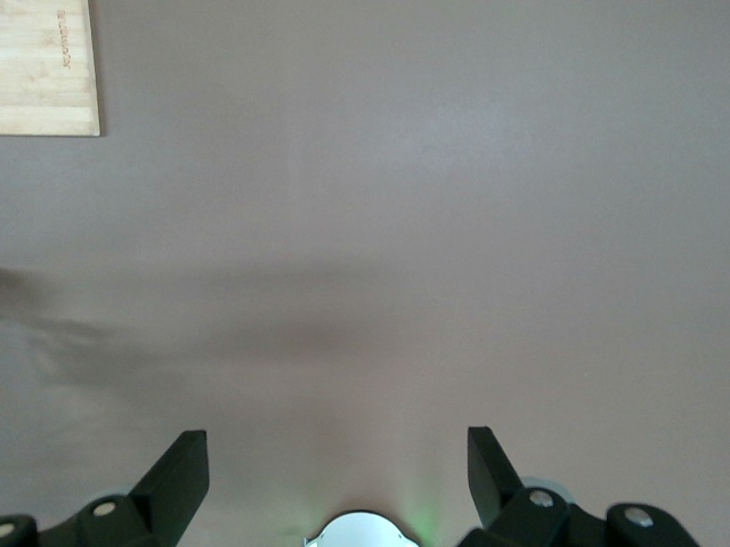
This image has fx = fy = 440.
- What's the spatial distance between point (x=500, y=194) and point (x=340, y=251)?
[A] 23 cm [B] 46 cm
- [A]
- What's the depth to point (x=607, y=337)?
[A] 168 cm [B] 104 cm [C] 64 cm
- [C]
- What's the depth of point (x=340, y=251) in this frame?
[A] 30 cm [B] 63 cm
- [B]
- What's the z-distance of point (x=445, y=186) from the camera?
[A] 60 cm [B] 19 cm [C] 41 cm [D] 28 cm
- [A]
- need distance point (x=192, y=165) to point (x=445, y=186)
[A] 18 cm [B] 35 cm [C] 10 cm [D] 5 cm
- [B]
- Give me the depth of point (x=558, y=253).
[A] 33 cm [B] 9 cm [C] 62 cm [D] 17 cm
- [C]
